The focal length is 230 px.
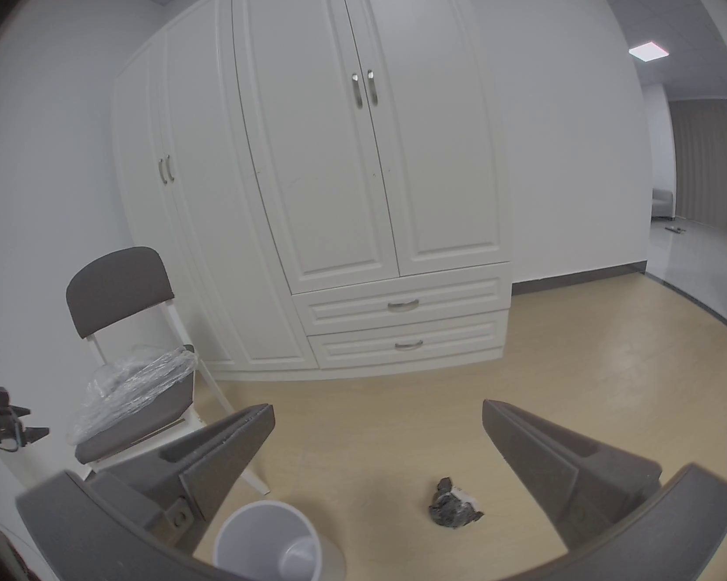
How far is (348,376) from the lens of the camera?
978 millimetres

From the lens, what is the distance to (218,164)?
65.3cm

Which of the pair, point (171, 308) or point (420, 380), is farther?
point (420, 380)

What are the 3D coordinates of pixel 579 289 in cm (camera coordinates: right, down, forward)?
(145.4, -1.3, 115.9)

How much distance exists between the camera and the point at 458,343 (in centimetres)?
84.0

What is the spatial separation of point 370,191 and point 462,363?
29.97 inches

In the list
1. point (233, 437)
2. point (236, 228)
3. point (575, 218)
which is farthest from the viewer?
point (575, 218)

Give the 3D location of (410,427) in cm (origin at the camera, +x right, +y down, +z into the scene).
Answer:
(15.6, 46.7, 69.1)

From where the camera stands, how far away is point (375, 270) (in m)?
0.758

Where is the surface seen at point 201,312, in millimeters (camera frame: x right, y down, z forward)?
(-742, 98, 917)

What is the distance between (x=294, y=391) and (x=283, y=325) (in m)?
0.327

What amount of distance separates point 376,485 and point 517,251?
1379mm

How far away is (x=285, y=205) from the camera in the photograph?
698 mm

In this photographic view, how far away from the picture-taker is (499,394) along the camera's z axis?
70.7 centimetres

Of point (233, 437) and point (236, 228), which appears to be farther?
point (236, 228)

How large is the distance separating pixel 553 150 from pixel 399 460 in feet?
5.502

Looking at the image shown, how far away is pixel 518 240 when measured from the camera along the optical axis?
1162mm

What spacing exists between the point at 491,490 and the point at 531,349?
0.655 m

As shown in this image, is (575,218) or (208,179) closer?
(208,179)

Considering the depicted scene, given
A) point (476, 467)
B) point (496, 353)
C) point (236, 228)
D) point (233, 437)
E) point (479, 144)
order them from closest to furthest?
point (233, 437) < point (476, 467) < point (479, 144) < point (236, 228) < point (496, 353)

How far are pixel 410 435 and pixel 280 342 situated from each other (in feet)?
2.065

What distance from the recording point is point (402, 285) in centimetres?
76.3

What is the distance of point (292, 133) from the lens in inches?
23.72
